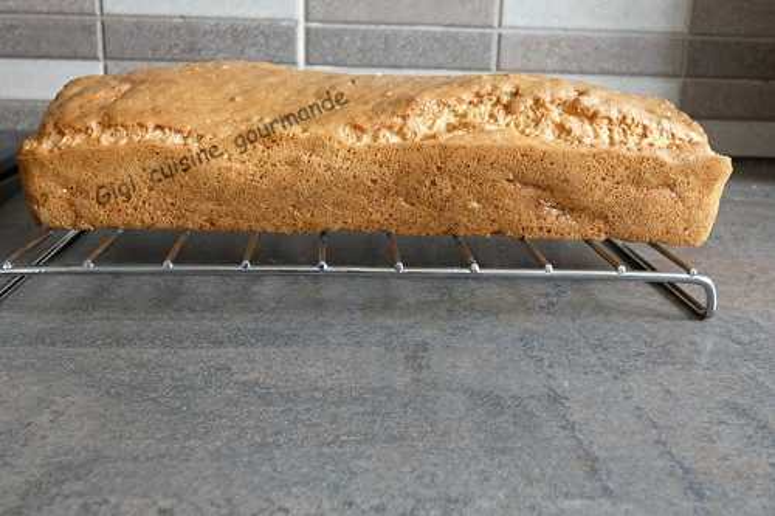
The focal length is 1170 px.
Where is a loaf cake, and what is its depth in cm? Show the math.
Position in the image: (372, 155)
Opposite edges: (25, 143), (726, 168)
Span in the image = sqrt((726 - 25)^2 + (168 - 143)^2) = 701 px
True span ≈ 27.5 cm
Distance = focal length * true span / span in the image = 1170 * 27.5 / 701 = 45.9 cm
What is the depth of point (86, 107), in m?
0.461
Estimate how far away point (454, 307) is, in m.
0.458
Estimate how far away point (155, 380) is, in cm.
39.5
